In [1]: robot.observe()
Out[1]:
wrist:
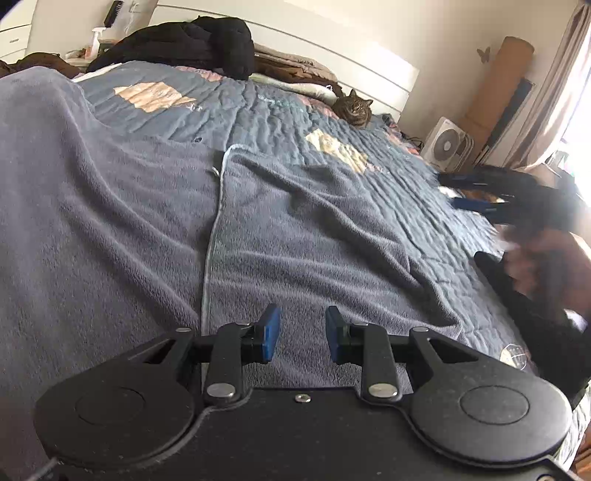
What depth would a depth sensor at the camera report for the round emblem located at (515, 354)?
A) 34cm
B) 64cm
A)
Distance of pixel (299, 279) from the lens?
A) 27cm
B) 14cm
A)
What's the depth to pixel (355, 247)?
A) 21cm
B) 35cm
B)
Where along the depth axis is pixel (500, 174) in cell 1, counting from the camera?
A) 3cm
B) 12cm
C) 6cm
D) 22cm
D)
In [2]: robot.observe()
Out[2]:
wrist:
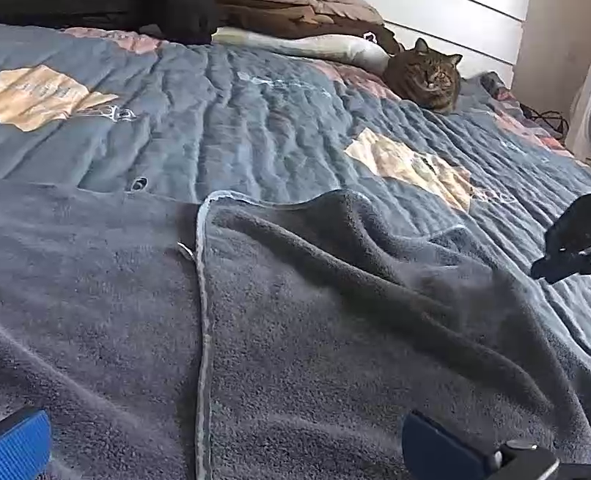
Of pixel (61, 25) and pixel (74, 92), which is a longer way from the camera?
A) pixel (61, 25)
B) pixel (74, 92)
A)
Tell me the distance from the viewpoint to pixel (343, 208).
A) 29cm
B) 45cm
B)
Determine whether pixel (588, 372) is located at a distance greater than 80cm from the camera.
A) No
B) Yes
A)
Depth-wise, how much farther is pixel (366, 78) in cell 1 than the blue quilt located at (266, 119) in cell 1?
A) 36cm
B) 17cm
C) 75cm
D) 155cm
C)
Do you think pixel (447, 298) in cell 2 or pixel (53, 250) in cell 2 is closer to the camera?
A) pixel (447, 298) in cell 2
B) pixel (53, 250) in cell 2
B)
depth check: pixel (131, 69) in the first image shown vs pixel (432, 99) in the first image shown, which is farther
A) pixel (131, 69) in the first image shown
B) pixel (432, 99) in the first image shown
B)
